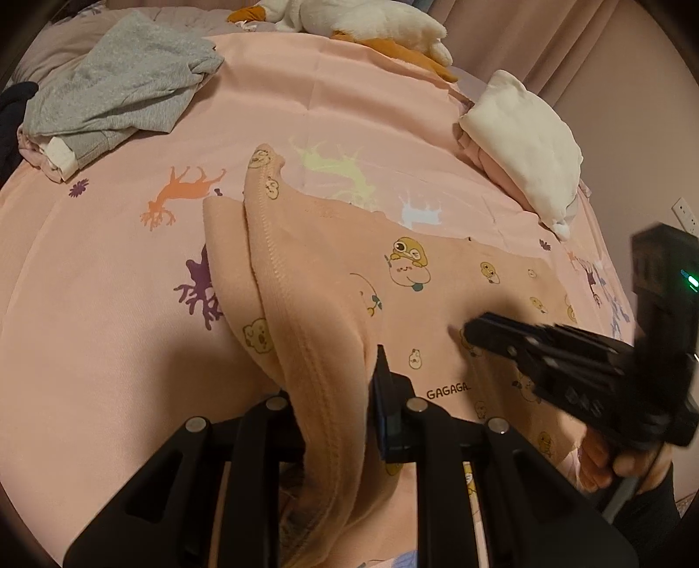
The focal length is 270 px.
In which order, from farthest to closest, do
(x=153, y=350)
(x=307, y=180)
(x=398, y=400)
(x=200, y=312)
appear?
1. (x=307, y=180)
2. (x=200, y=312)
3. (x=153, y=350)
4. (x=398, y=400)

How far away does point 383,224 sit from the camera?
0.688ft

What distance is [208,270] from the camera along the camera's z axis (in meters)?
0.15

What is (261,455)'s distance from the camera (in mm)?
56

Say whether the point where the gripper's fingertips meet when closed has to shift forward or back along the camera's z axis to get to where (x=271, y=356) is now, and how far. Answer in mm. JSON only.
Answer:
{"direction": "back", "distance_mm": 39}

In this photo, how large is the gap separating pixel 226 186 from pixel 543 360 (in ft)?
0.82

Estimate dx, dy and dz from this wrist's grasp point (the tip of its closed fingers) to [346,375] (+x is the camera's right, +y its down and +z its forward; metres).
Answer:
(-0.001, -0.007, -0.051)

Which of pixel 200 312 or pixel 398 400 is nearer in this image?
pixel 398 400

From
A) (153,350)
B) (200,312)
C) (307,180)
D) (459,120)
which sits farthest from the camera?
(459,120)

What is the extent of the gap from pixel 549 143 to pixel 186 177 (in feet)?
1.76

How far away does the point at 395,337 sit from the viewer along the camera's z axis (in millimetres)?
161

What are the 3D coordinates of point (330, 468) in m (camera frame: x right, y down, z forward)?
(-0.006, 0.055, 0.069)

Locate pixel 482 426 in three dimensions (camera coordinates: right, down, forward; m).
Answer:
(0.042, 0.045, 0.070)

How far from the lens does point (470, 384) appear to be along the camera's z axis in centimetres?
16.1

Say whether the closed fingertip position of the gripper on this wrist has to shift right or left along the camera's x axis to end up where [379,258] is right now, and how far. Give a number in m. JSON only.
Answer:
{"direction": "right", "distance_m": 0.021}

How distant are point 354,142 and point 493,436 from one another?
12.68 inches

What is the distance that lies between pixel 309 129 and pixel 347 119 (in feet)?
0.26

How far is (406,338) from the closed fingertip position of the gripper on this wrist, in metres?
0.05

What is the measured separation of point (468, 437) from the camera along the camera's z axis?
0.07 metres

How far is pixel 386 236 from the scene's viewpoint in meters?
0.20

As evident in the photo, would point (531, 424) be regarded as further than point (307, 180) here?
No

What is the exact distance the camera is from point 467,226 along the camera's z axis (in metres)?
0.28

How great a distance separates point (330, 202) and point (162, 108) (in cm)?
24.0

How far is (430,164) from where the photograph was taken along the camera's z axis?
331 millimetres

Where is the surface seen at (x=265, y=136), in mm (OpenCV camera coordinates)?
(-91, -162, 248)

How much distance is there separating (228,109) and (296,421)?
0.35 m

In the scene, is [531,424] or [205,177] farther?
[205,177]
